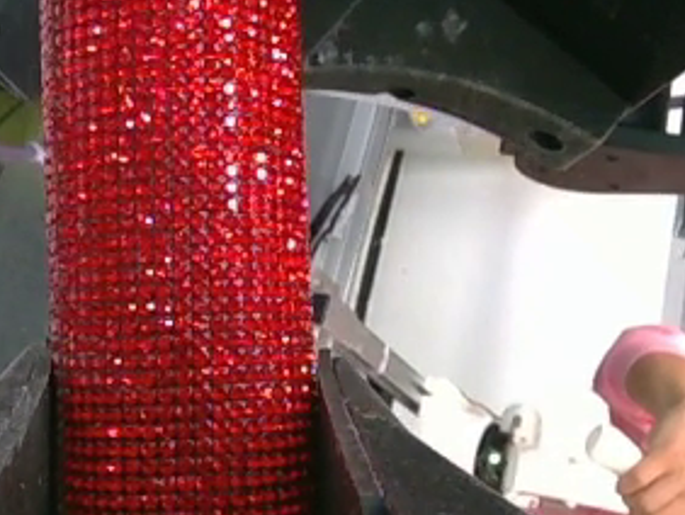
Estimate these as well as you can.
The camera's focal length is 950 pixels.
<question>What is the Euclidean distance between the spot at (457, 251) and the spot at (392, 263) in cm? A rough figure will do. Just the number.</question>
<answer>18</answer>
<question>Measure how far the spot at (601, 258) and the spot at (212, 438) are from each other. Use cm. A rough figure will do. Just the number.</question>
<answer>251</answer>
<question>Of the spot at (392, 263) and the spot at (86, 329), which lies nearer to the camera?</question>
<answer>spot at (86, 329)</answer>
